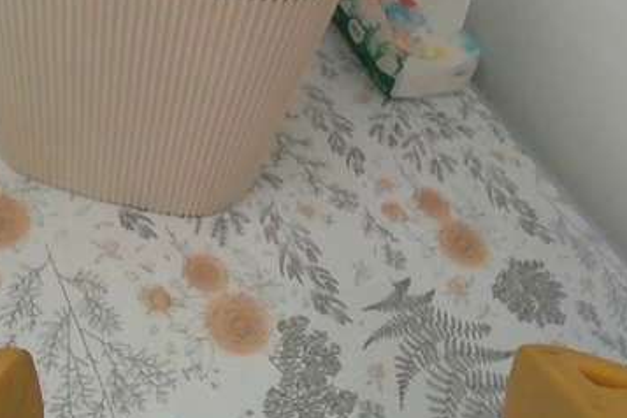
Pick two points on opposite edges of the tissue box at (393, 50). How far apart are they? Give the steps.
Actual span ≈ 7.4 cm
Endpoints: (372, 76), (424, 14)
Apparent span = √((424 - 372)² + (76 - 14)²) = 81 px
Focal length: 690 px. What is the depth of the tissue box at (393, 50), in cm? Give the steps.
Distance from the camera = focal length × actual span / apparent span = 690 × 7.4 / 81 = 63.0 cm
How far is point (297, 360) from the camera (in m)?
0.433
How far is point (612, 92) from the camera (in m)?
0.600
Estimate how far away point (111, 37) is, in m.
0.368
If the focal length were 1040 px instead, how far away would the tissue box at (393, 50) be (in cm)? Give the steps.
Distance from the camera = focal length × actual span / apparent span = 1040 × 7.4 / 81 = 95.0 cm
